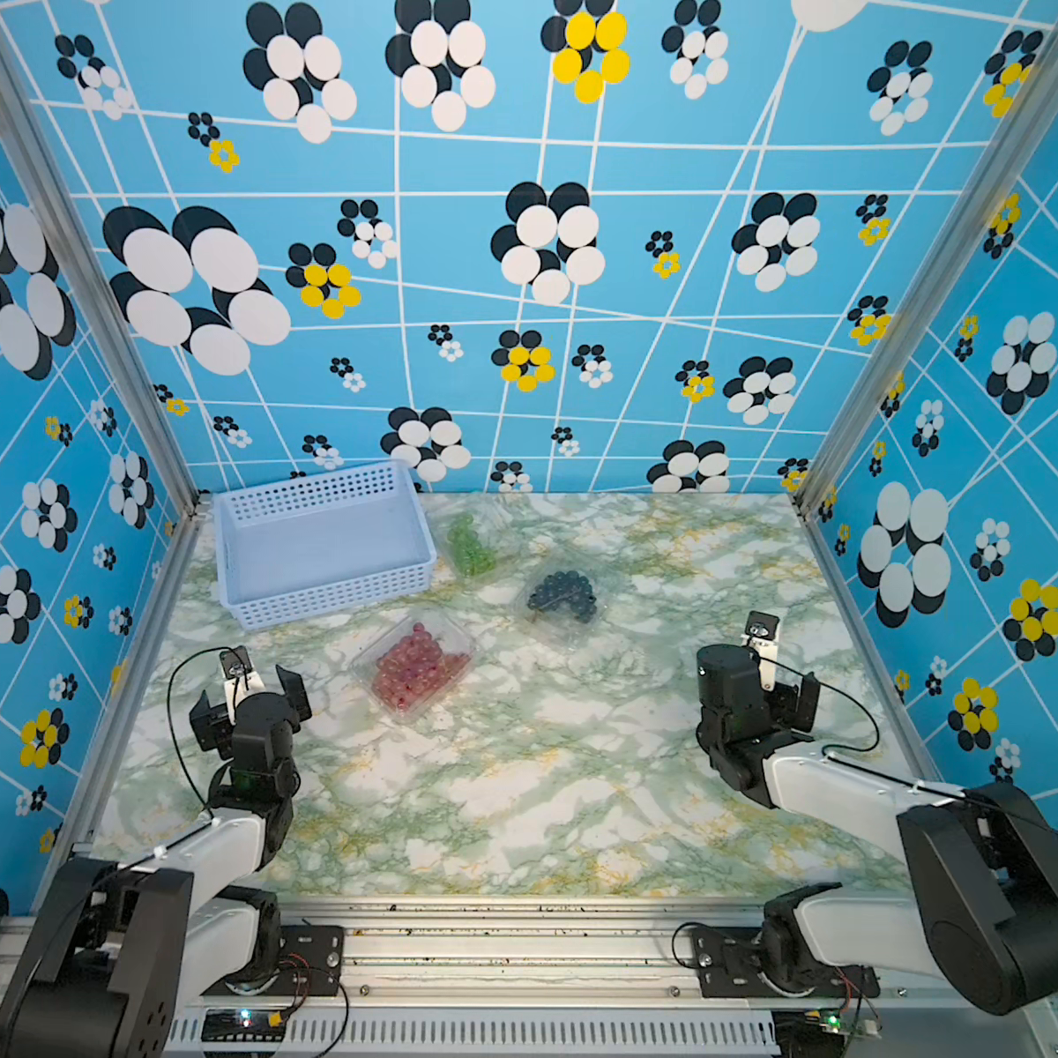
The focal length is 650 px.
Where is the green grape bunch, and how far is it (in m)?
(468, 550), 1.124 m
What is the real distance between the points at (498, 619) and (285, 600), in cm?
34.1
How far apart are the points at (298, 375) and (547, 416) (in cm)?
42.8
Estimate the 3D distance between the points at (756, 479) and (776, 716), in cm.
58.0
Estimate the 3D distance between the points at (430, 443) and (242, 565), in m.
0.395
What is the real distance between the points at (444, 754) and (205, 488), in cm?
71.4
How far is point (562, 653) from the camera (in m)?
1.009
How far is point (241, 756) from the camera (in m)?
0.676
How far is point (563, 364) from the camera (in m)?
1.058
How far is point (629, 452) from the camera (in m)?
1.204
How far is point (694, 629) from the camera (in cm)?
105.1
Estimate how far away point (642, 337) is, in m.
1.017
